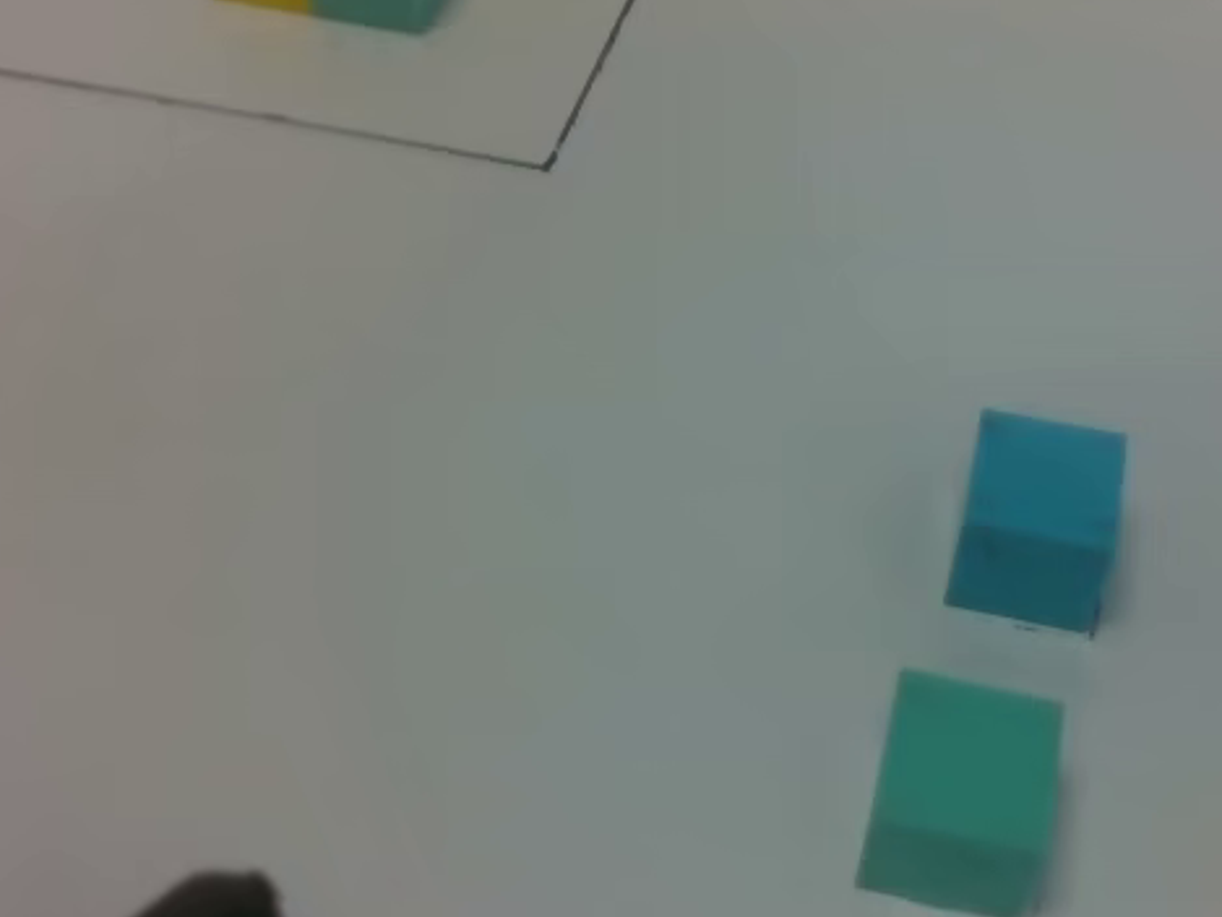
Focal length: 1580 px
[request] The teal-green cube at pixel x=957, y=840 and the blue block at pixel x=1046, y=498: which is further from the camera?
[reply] blue block
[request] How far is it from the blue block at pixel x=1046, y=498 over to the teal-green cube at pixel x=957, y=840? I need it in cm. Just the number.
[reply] 9.8
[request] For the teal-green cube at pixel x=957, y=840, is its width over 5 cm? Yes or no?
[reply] No
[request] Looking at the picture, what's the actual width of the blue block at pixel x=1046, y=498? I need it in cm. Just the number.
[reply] 3.7
